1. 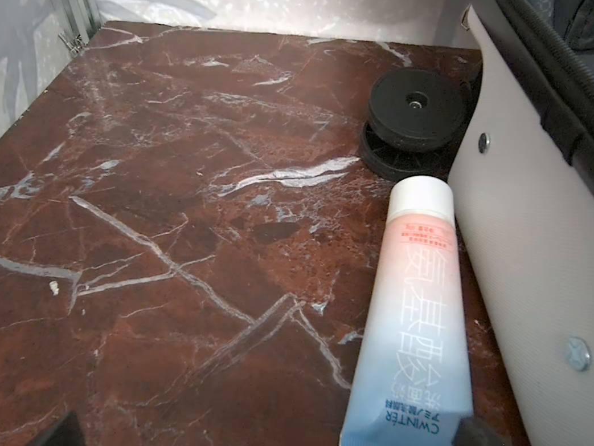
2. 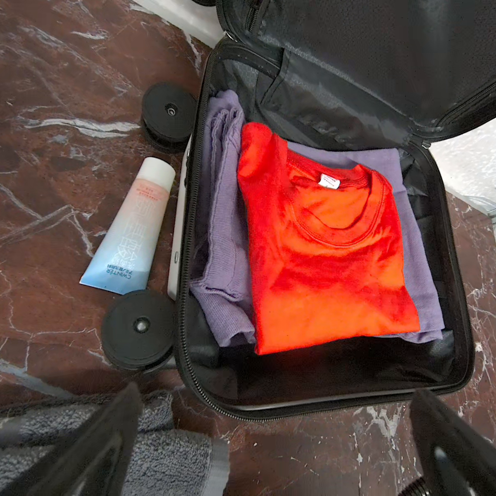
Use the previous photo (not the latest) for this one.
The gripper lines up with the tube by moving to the right.
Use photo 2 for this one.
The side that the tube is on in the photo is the left.
